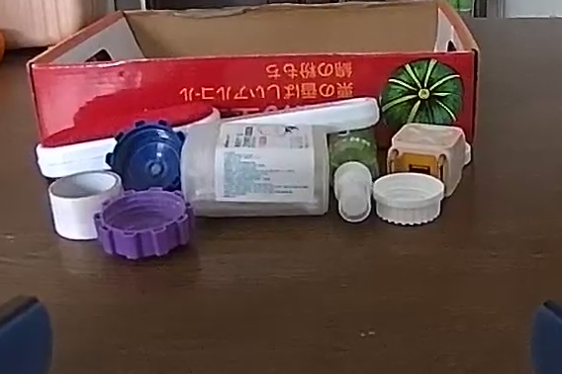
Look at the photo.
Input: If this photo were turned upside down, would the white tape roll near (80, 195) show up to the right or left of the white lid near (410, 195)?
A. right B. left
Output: A. right
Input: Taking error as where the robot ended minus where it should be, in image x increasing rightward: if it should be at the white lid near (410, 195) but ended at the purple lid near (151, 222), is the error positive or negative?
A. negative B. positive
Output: A. negative
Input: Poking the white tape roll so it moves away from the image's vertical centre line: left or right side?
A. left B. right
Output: B. right
